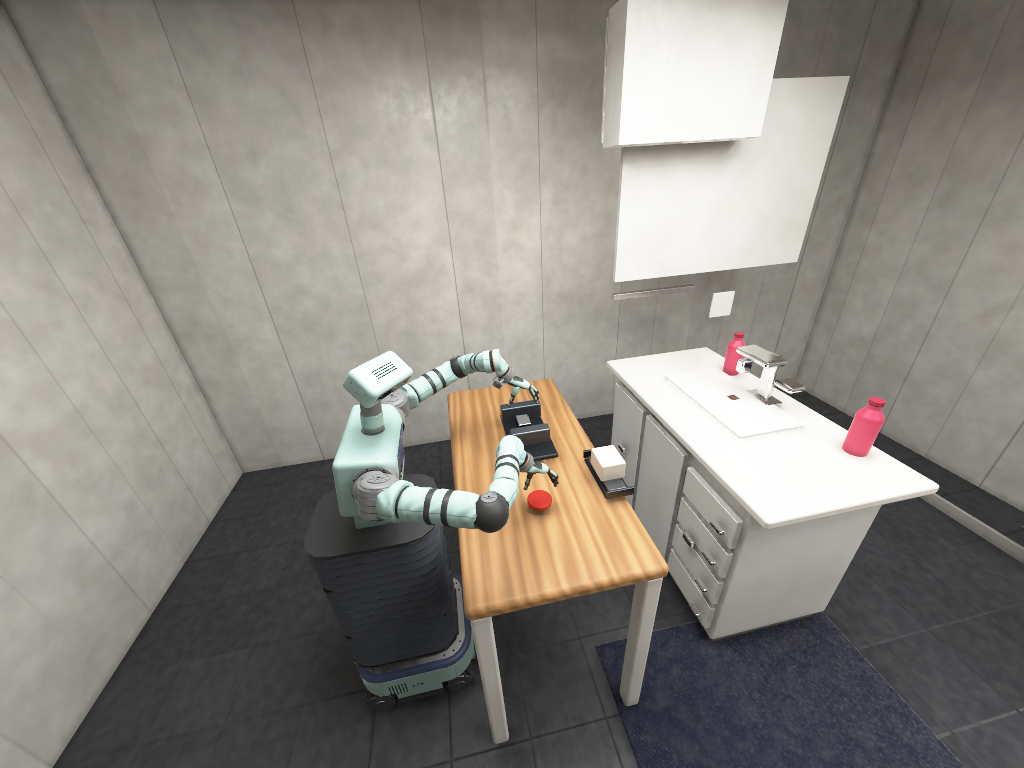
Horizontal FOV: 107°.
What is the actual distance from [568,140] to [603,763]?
2.993 m

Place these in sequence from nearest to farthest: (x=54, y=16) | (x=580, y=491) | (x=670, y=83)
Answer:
(x=580, y=491) < (x=670, y=83) < (x=54, y=16)

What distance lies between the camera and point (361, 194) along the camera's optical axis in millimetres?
2247

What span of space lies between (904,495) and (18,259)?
11.310 feet

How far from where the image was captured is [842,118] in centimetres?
256.4

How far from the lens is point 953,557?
197.7 cm

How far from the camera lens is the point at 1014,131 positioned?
2.026 metres

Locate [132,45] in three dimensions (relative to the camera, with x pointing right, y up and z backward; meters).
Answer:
(-1.788, 1.595, -1.801)

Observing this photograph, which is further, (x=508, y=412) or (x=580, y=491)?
(x=508, y=412)

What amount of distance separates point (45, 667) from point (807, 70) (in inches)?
190.93

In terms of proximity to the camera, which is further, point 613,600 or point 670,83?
point 613,600

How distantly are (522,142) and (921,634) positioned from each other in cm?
312.9

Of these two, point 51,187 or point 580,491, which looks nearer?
point 580,491

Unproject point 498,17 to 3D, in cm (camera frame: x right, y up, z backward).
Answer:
(-7.1, 191.8, -200.0)

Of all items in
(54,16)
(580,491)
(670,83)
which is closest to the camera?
(580,491)

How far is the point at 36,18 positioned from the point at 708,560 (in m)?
3.688

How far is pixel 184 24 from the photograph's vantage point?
1.801 meters

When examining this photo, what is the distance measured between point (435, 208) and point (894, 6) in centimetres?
304.3

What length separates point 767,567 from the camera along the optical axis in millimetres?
1443

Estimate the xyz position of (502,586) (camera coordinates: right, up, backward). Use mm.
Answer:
(-27, -573, -1081)

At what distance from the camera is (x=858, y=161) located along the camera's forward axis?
2.721 meters

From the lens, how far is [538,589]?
3.500 feet

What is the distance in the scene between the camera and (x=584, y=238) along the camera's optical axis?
2.608 metres
